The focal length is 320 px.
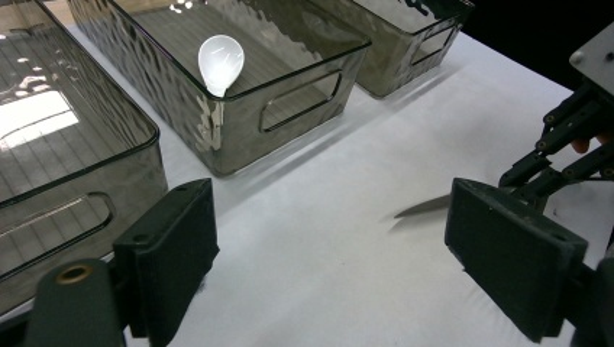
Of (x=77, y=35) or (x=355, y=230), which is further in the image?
(x=77, y=35)

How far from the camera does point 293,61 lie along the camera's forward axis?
0.336 m

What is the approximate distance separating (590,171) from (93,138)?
36.7 cm

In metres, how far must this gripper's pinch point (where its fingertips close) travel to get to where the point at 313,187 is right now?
0.137

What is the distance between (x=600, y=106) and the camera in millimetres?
232

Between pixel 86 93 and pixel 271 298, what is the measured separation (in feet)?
0.672

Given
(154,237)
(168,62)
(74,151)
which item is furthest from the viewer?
(74,151)

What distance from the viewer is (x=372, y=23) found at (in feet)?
0.980

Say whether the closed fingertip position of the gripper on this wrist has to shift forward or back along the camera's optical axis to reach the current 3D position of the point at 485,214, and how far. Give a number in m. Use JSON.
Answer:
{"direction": "back", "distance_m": 0.035}

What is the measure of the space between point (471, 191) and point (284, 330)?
0.142m

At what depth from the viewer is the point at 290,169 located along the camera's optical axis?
0.842ft

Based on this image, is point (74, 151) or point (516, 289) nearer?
point (516, 289)

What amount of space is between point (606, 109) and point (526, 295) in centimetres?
24.8

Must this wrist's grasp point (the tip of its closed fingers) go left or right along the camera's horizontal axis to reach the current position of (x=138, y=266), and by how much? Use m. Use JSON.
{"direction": "left", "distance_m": 0.043}

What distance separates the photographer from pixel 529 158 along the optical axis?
10.49 inches

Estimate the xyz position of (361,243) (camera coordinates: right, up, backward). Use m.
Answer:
(0.039, -0.050, -0.227)

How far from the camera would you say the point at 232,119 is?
0.195m

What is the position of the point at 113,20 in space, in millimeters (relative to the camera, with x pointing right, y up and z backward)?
(-146, 116, -236)

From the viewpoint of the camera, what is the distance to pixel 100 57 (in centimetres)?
29.5

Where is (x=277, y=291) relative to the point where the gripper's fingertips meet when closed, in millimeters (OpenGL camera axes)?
(-28, -65, -81)

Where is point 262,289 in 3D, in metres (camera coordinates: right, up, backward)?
(-0.027, -0.072, -0.193)

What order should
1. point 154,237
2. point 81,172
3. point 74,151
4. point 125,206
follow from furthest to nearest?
1. point 74,151
2. point 125,206
3. point 81,172
4. point 154,237

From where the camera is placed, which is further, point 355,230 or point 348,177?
point 348,177

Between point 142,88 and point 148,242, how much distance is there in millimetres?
241

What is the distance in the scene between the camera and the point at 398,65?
1.023 feet

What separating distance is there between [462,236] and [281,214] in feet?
0.509

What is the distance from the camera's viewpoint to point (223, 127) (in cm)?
19.6
